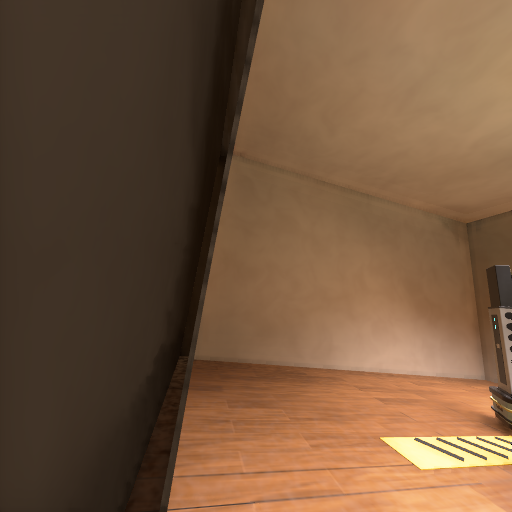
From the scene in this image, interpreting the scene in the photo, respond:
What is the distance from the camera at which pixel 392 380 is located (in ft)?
8.33

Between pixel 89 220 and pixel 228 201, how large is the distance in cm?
272.7

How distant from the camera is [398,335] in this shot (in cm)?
306.5

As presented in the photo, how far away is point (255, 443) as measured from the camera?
3.351 ft

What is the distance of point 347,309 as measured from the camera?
9.624 feet

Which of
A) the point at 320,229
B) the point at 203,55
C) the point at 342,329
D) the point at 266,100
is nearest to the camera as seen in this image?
the point at 203,55

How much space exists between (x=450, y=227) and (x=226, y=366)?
4542mm

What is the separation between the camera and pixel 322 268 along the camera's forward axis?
2962 millimetres

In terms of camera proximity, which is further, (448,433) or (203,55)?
(448,433)

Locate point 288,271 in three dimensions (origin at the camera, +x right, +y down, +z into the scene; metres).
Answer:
(0.440, 0.210, 2.818)

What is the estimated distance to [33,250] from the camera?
12.3 cm

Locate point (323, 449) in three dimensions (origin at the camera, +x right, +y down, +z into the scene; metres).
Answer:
(0.339, 0.972, 1.045)

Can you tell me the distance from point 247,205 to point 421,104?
204.5 cm

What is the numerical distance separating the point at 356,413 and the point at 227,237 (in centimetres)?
212.4

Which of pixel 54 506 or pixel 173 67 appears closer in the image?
pixel 54 506

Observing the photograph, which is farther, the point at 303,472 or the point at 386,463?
the point at 386,463

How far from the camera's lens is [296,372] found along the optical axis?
91.87 inches

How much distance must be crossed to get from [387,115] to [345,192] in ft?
4.27

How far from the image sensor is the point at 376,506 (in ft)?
2.49

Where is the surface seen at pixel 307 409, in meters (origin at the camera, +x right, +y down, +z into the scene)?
(0.362, 1.078, 1.461)

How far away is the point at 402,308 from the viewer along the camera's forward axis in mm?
3181

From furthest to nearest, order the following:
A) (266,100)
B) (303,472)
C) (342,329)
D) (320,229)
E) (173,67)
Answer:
(320,229)
(342,329)
(266,100)
(303,472)
(173,67)

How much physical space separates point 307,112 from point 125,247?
2.56 meters
